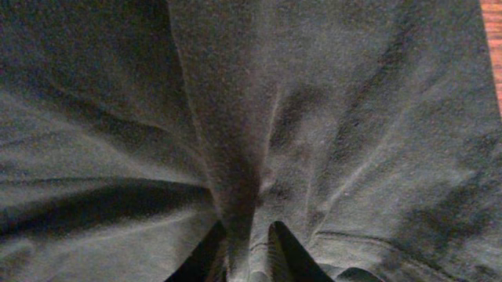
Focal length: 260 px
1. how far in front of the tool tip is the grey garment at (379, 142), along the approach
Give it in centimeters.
3.2 cm
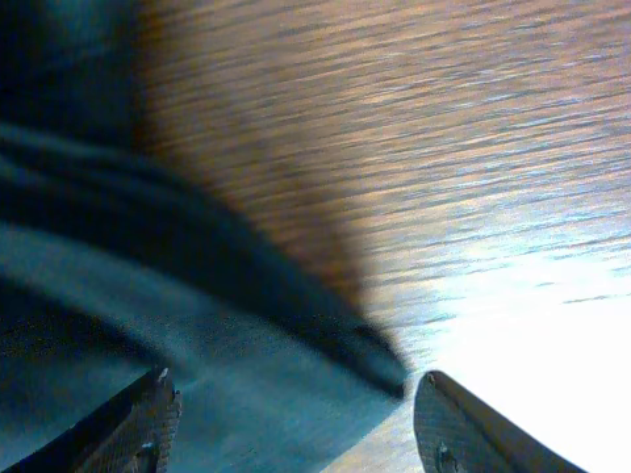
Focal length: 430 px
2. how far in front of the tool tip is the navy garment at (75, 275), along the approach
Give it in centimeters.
3.1 cm
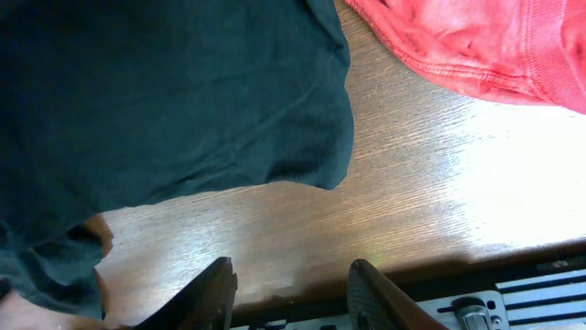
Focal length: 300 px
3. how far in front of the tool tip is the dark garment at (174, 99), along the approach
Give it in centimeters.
17.5 cm
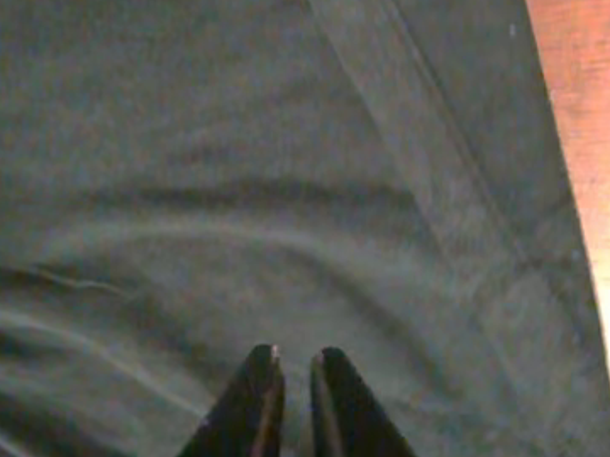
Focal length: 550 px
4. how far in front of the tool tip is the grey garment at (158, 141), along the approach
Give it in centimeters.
12.0 cm
